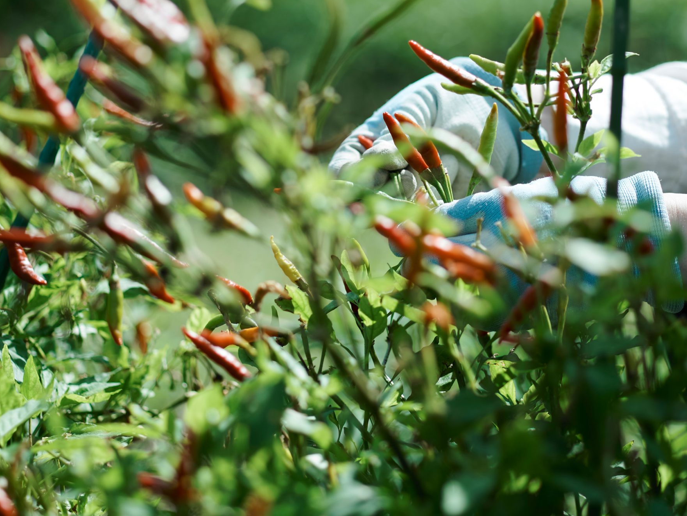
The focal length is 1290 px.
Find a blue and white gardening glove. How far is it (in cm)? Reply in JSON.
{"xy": [544, 212], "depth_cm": 99.3}
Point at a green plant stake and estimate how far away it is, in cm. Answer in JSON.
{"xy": [619, 60], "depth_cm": 78.3}
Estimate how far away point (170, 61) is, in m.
0.661
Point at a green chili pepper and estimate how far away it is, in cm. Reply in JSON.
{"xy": [485, 145], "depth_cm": 90.5}
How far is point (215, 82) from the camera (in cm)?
65.0
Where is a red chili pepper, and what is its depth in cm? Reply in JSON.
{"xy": [48, 88], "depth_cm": 68.5}
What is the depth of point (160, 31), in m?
0.657
